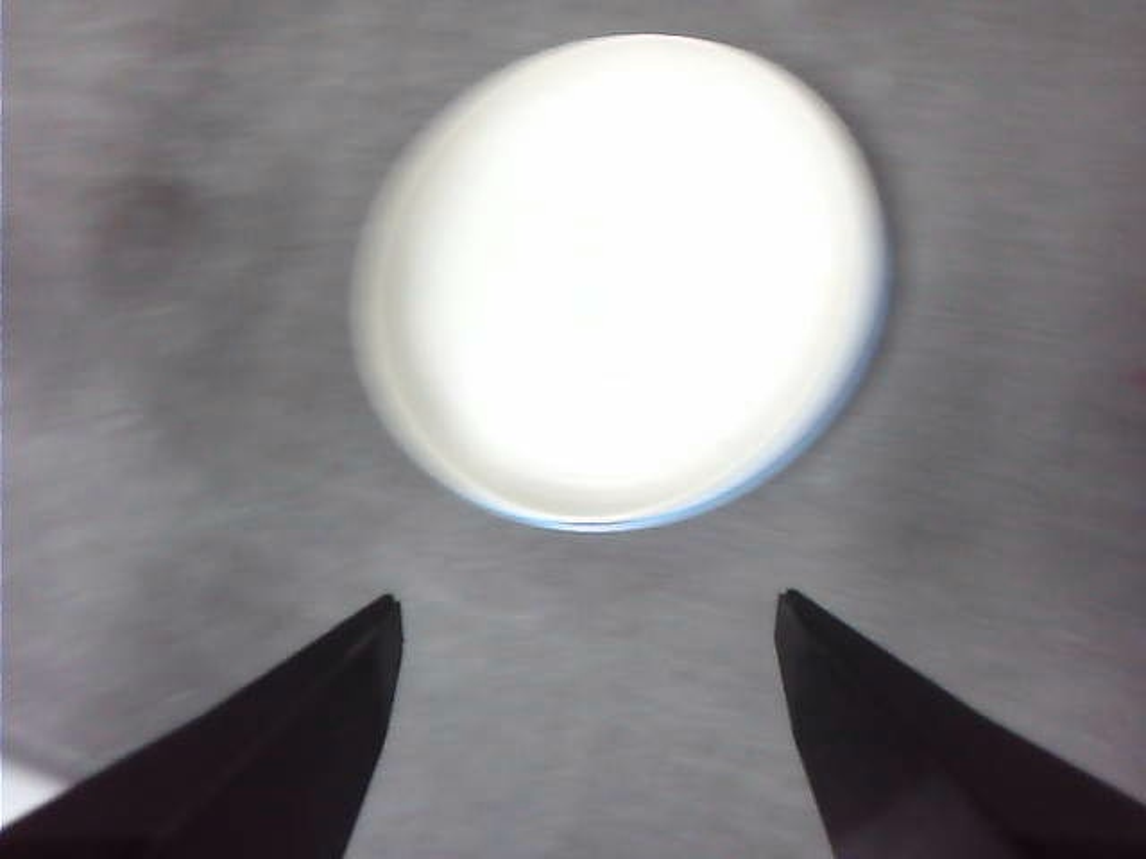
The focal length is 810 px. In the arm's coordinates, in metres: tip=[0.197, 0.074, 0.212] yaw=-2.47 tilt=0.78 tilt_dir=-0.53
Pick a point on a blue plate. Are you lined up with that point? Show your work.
Blue plate: pixel (591, 521)
Where the gripper would land, going straight down: (757, 679)
Offset right in the image ~ -0.056 m
Offset up in the image ~ 0.056 m
Image right, in the arm's axes = (cos(yaw), sin(yaw)) = (cos(-2.47), sin(-2.47)) = (-0.783, -0.622)
Image up, in the arm's axes = (-sin(yaw), cos(yaw)) = (0.622, -0.783)
Move = offset right * image right + offset up * image up = -0.056 * (-0.783, -0.622) + 0.056 * (0.622, -0.783) = (0.079, -0.009) m
Goal = tip + move = (0.197, 0.074) + (0.079, -0.009) = (0.276, 0.065) m
Length of the move = sqrt(0.079**2 + (-0.009)**2) = 0.080 m
Lined up (within 0.02 m)? 0.080 >= 0.02, so no
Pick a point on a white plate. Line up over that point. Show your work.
White plate: pixel (620, 280)
Where the gripper would land, going straight down: (757, 679)
Offset right in the image ~ -0.046 m
Offset up in the image ~ 0.163 m
Image right, in the arm's axes = (cos(yaw), sin(yaw)) = (cos(-2.47), sin(-2.47)) = (-0.783, -0.622)
Image up, in the arm's axes = (-sin(yaw), cos(yaw)) = (0.622, -0.783)
Move = offset right * image right + offset up * image up = -0.046 * (-0.783, -0.622) + 0.163 * (0.622, -0.783) = (0.137, -0.099) m
Goal = tip + move = (0.197, 0.074) + (0.137, -0.099) = (0.334, -0.025) m
Length of the move = sqrt(0.137**2 + (-0.099)**2) = 0.169 m
Lined up before moving (within 0.02 m)? 0.169 >= 0.02, so no
